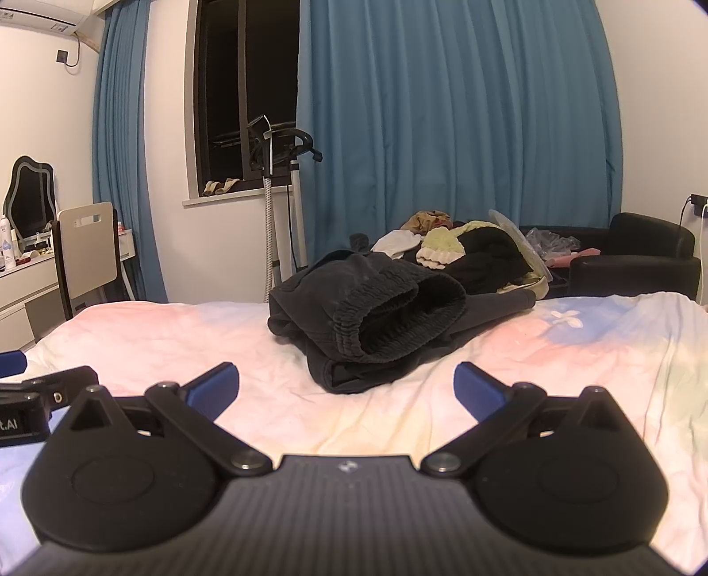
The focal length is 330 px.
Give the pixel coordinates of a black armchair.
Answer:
(633,262)

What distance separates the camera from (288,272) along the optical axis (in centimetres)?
147.8

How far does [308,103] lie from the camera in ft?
4.295

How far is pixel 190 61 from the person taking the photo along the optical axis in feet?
4.800

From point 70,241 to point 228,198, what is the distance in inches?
35.10

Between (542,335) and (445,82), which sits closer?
(542,335)

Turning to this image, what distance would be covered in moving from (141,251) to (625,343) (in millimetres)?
2134

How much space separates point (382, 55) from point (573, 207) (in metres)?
1.213

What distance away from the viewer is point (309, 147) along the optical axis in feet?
3.670

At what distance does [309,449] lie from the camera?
30.1 centimetres

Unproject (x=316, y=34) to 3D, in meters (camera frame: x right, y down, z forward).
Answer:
(-0.139, -1.208, 1.248)

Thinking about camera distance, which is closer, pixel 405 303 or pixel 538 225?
pixel 405 303

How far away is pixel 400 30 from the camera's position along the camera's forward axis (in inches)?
47.33

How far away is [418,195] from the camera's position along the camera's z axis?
4.856 ft

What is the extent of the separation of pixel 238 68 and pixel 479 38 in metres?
1.292

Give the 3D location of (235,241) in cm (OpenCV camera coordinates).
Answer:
(-59.4, -24.4, 170.6)

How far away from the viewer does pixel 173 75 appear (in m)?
1.459

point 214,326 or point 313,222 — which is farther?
point 313,222
